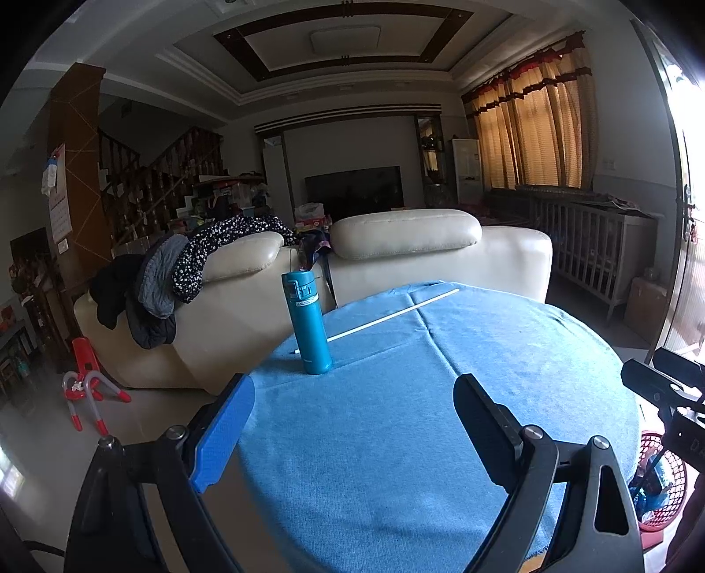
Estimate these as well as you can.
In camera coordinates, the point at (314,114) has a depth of 3.87 metres.
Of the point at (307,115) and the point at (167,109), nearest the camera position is the point at (167,109).
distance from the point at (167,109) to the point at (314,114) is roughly 2.51 metres
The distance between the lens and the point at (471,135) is 3.92 metres.
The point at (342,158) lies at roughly 4.31 metres from the camera.
